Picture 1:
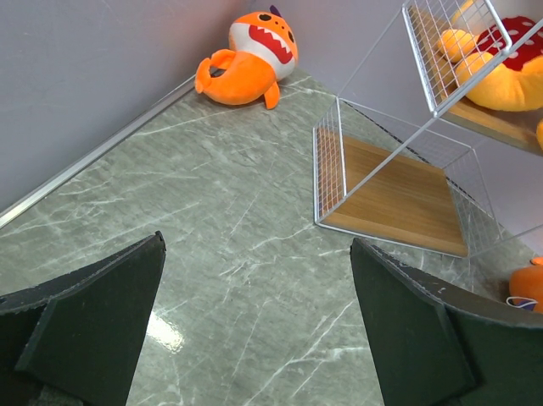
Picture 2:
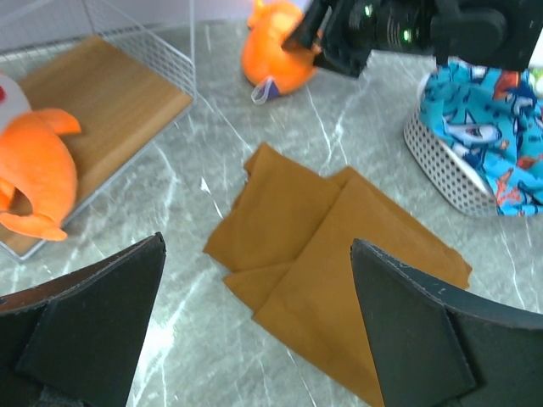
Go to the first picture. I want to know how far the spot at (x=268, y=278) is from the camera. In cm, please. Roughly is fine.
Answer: 43 centimetres
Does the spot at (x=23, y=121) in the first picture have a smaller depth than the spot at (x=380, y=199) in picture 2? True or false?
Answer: true
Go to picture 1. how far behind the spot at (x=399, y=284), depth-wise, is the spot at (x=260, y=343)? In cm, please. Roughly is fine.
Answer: 30 centimetres
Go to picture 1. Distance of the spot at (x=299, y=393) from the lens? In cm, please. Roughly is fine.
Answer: 38 centimetres
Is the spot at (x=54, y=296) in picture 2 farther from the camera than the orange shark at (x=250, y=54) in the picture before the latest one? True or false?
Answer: false
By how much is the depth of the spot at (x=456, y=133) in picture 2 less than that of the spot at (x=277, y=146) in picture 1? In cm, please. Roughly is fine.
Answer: 13 centimetres
